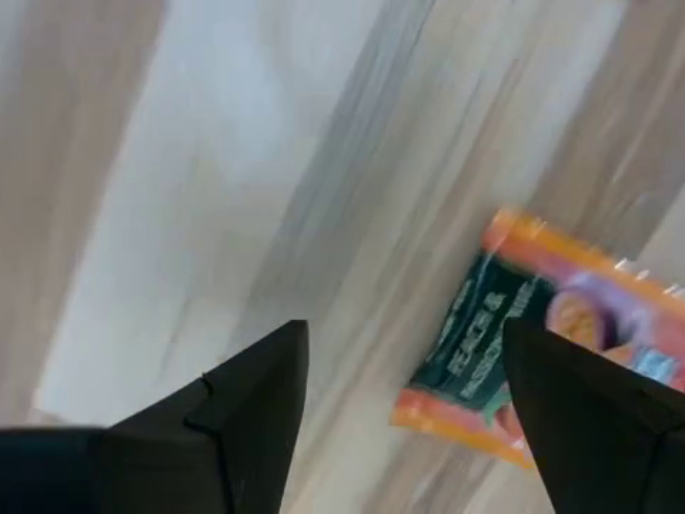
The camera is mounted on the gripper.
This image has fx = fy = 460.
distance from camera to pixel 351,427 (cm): 13.5
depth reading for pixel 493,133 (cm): 11.2
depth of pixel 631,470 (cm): 6.1
